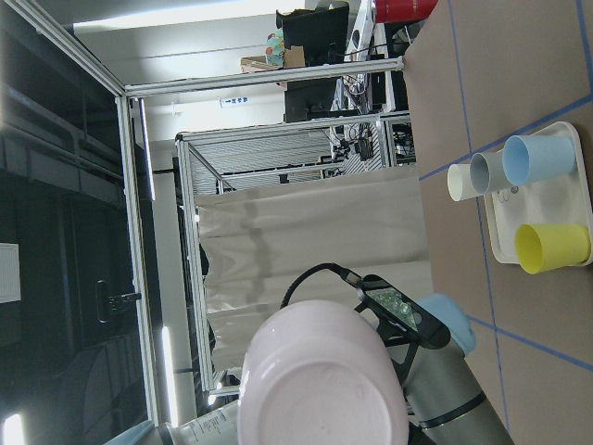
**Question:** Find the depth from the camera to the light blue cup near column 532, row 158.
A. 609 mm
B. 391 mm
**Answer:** A. 609 mm

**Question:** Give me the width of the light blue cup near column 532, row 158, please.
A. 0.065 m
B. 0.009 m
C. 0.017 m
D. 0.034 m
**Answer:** A. 0.065 m

